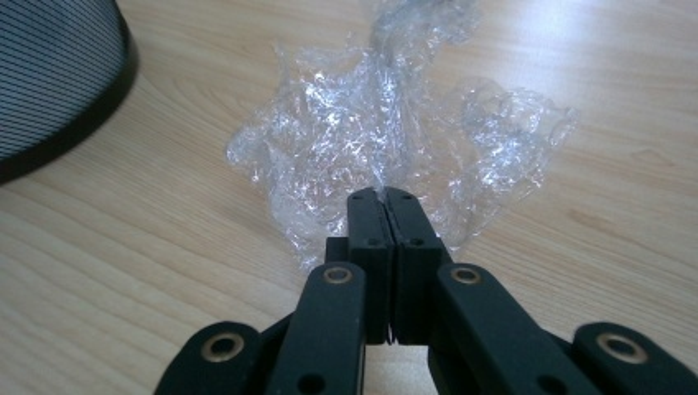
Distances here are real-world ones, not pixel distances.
As the crow flies, the spot at (453, 272) to the spot at (624, 181) is 17.7 centimetres.
As the crow flies, the spot at (50, 191) to the spot at (277, 66) is 15.7 centimetres.
As the crow flies, the spot at (81, 79) to the spot at (88, 41) is 2.2 centimetres.
